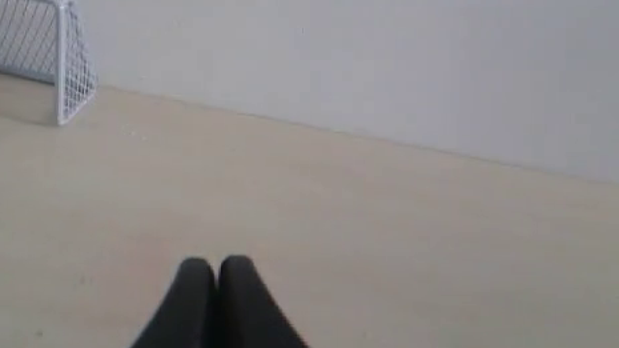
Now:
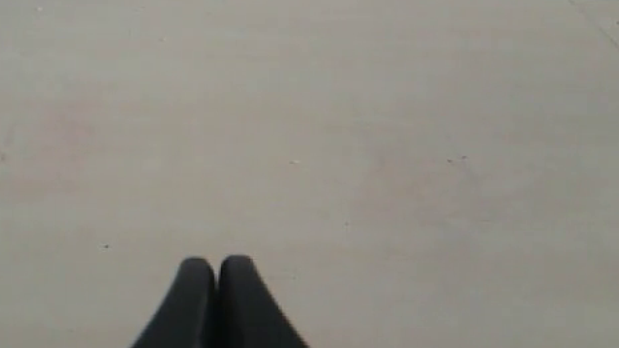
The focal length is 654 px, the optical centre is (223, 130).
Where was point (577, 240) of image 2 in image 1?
out of view
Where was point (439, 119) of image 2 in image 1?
[517, 307]
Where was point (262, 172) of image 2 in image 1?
[330, 337]
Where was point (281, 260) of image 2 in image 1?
out of view
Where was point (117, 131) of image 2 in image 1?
hidden
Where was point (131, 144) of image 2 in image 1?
hidden
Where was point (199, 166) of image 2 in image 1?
hidden
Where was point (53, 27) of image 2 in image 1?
[145, 153]
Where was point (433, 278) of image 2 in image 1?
out of view
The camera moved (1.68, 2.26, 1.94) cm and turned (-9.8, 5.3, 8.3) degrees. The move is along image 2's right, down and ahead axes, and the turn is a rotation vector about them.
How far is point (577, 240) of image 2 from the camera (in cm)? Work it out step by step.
Same point in image 1: out of view, so can't triangulate
Estimated depth: about 39.2 cm
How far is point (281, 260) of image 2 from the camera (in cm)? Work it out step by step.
Same point in image 1: out of view, so can't triangulate
Estimated depth: about 36.7 cm
